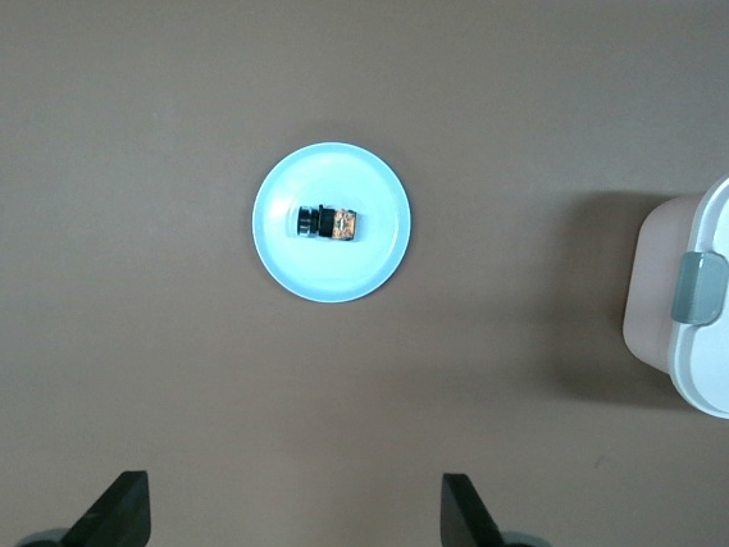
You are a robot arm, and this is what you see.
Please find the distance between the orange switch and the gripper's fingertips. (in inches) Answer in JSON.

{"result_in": 17}

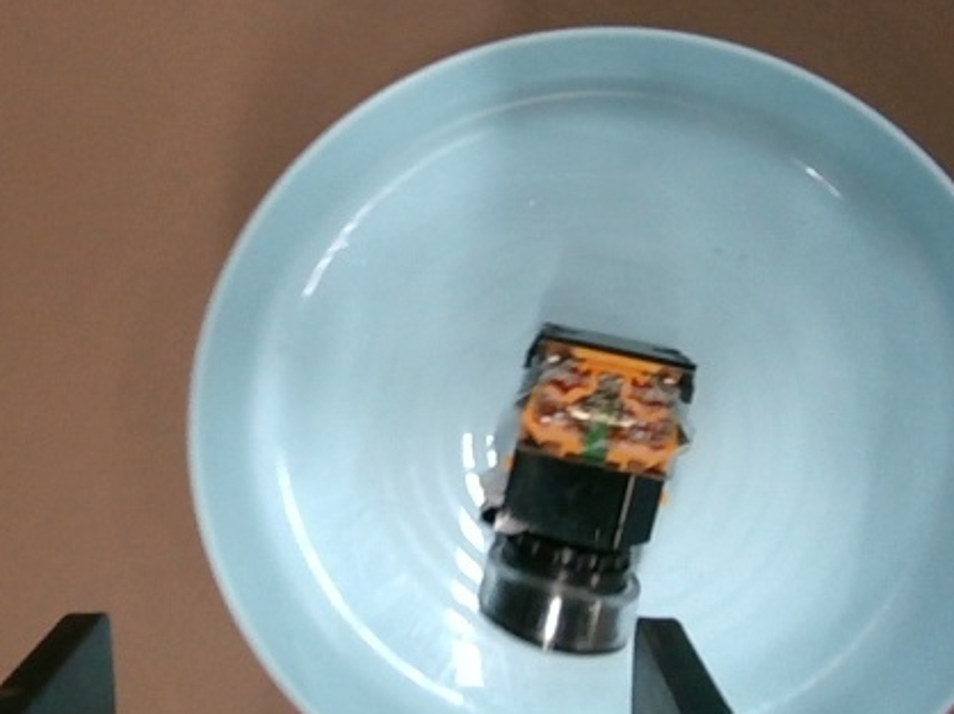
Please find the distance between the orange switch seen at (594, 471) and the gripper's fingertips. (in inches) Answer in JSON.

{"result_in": 2}

